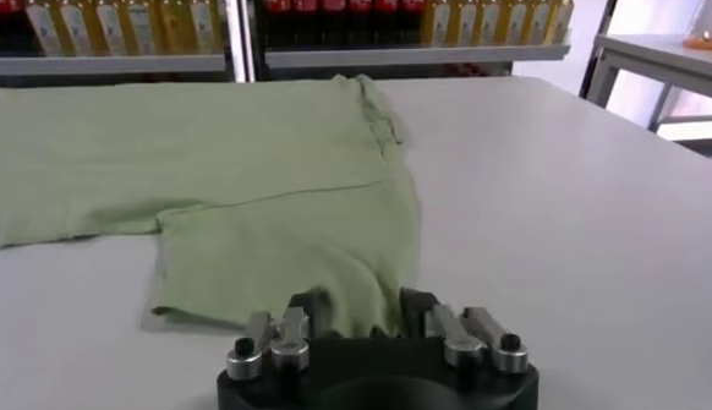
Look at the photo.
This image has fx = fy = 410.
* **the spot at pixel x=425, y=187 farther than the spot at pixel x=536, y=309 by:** 12.0 centimetres.
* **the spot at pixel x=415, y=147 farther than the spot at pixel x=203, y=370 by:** 23.2 centimetres.
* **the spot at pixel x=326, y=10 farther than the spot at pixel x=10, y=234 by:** 78.0 centimetres.
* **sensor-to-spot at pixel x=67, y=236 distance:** 29.2 centimetres.
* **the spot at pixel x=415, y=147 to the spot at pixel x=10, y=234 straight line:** 35.7 centimetres.
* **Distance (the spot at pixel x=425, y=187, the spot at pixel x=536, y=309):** 15.2 centimetres.
